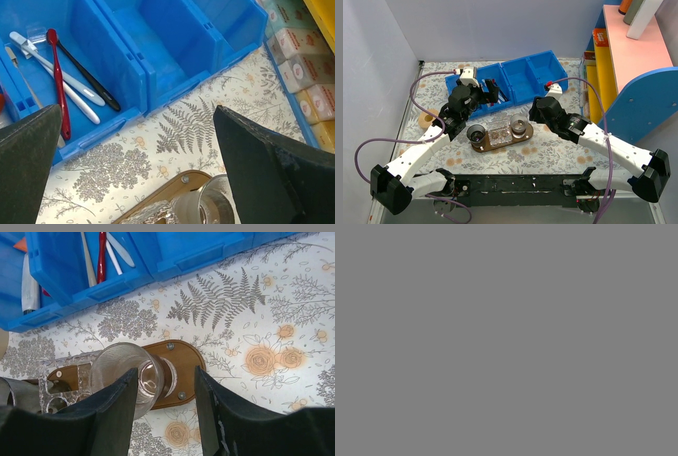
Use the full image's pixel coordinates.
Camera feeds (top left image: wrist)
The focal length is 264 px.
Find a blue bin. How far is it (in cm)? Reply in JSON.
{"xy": [132, 44], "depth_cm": 37.4}
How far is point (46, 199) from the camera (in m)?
0.350
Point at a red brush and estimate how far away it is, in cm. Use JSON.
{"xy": [58, 93], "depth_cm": 40.3}
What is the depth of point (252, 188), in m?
0.100
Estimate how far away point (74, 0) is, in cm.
41.3
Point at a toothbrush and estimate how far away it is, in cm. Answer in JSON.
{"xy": [58, 71], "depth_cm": 41.3}
